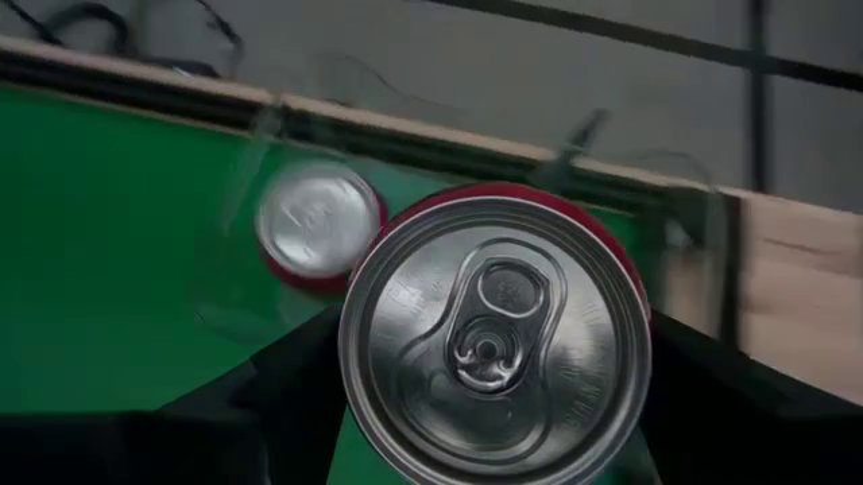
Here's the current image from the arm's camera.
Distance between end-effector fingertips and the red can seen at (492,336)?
2.6 cm.
